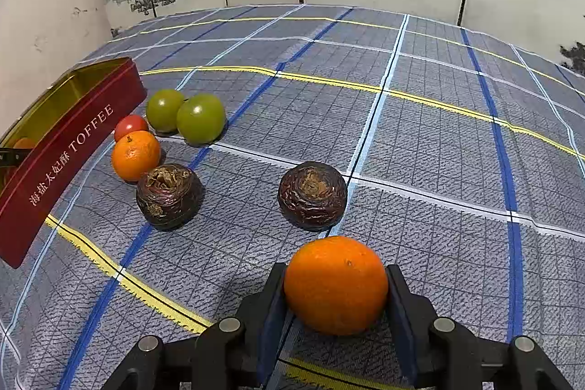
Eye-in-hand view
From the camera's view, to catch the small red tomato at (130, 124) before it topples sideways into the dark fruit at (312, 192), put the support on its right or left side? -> right
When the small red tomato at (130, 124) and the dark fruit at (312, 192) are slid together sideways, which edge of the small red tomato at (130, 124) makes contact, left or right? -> right
